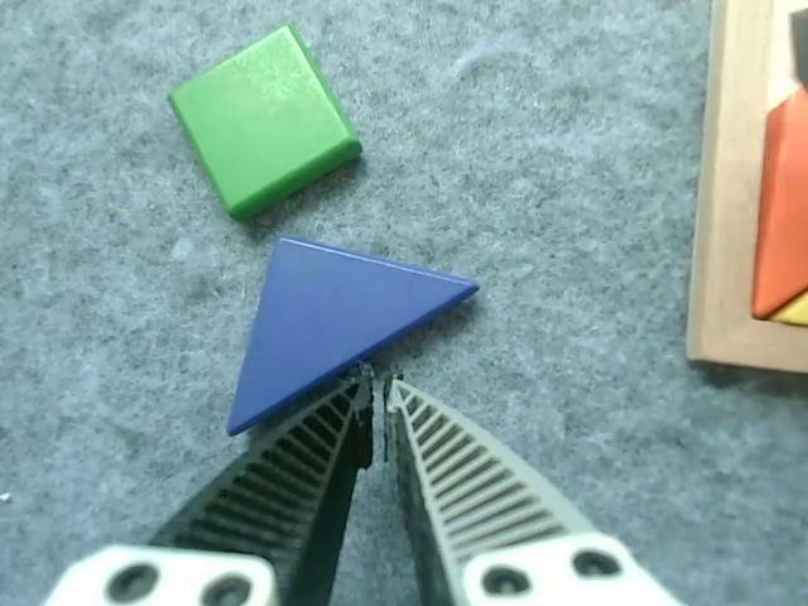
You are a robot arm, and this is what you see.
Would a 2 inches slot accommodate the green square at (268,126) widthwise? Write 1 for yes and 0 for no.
1
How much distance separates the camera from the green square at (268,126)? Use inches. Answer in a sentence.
From the lens, the green square at (268,126) is about 5.3 inches away.
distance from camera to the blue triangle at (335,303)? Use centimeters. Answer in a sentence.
From the lens, the blue triangle at (335,303) is about 12.8 centimeters away.
